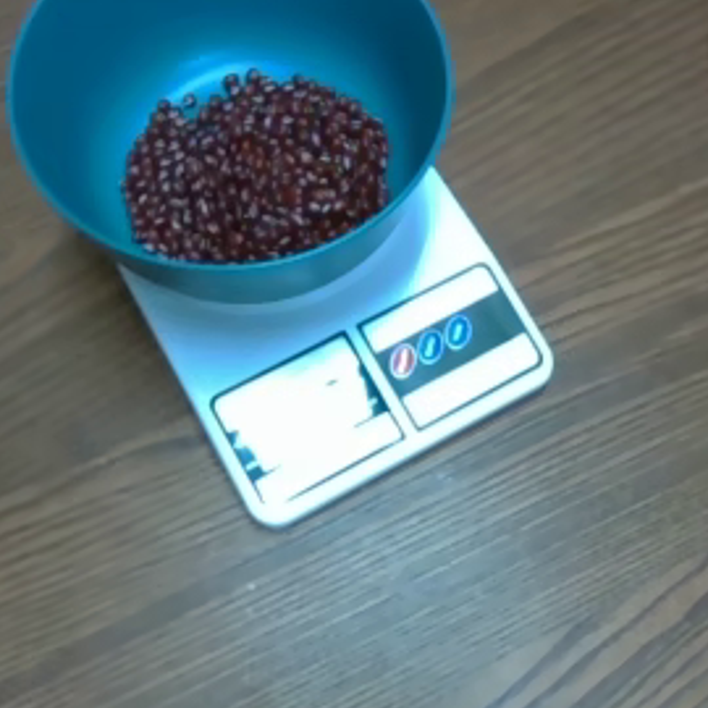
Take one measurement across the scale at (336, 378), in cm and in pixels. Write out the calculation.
Physical size ≈ 15.1 cm
Opposite edges: (193, 404), (487, 248)
Size in pixels = √((487 − 193)² + (404 − 248)²) = 333 px
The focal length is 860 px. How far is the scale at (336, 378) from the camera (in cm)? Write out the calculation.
Depth = focal length × physical size / size in pixels = 860 × 15.1 / 333 = 39.0 cm
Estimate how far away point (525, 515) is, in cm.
37.9
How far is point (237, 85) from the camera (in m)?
0.391
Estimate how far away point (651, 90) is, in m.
0.454
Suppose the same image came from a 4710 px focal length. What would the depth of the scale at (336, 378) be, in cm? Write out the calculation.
Depth = focal length × physical size / size in pixels = 4710 × 15.1 / 333 = 213.6 cm
